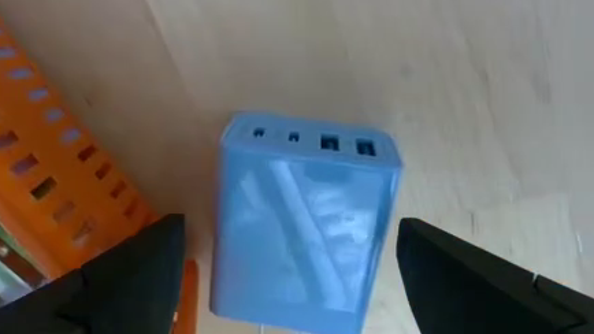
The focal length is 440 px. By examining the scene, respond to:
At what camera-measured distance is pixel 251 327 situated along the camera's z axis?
16.6cm

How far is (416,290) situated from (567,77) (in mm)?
71

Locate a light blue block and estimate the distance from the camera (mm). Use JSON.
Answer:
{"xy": [307, 229], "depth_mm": 115}

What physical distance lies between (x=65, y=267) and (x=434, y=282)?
7.5 cm

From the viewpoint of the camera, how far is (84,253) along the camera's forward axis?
0.10 m

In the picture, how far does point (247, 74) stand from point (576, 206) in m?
0.10

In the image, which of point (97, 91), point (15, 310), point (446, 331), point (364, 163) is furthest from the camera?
point (97, 91)

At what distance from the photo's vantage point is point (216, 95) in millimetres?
130

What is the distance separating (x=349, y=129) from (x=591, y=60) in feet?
0.21

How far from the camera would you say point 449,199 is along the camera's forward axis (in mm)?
139

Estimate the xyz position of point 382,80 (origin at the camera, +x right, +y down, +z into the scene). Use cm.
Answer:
(2.3, -2.4, 12.5)

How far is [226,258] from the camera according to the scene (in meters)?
0.12

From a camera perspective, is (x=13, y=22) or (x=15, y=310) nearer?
(x=15, y=310)

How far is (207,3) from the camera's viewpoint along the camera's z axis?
0.390 ft

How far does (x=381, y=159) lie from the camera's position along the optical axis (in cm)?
11.3

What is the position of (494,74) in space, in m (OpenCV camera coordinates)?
(0.052, -0.025, 0.123)

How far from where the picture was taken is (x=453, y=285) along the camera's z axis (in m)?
0.09

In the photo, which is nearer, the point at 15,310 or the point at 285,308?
the point at 15,310
